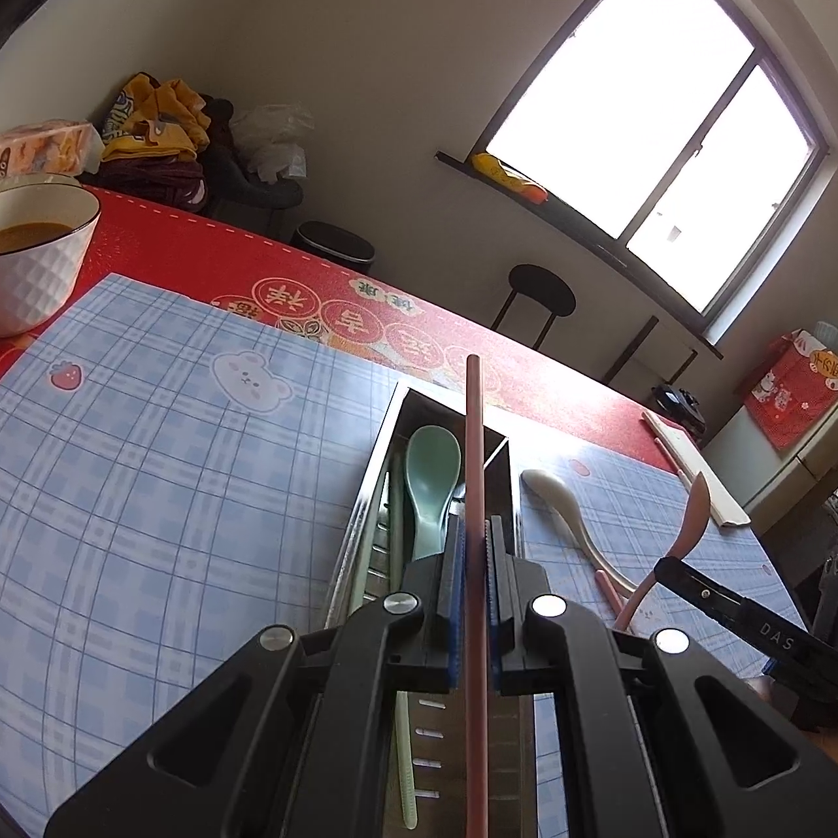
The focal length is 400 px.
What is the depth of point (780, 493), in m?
1.513
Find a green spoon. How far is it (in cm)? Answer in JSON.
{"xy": [431, 479], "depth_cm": 24.9}
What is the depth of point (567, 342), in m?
1.486
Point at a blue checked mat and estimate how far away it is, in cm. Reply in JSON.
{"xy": [149, 446], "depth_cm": 16.6}
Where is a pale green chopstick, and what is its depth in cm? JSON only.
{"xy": [404, 740], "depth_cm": 13.3}
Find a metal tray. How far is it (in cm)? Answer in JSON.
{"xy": [371, 486], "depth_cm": 18.9}
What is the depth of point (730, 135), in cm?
111.0
